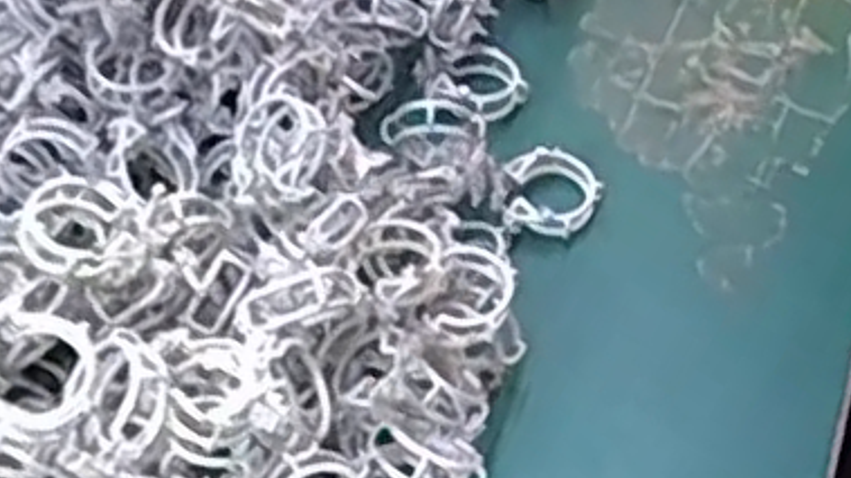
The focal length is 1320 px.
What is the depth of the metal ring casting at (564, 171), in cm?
38.0
